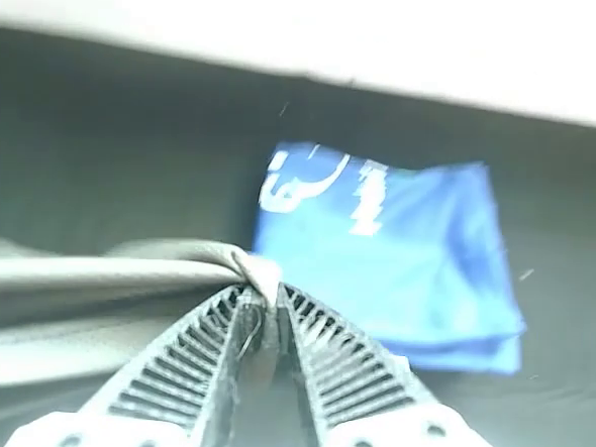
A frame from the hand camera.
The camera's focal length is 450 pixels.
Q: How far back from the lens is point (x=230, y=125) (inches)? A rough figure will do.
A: 16
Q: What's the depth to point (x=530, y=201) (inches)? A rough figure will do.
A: 17
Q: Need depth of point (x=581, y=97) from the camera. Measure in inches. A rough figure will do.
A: 18
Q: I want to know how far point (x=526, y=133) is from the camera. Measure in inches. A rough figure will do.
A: 18
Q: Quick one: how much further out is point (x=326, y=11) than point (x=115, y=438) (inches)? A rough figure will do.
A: 13
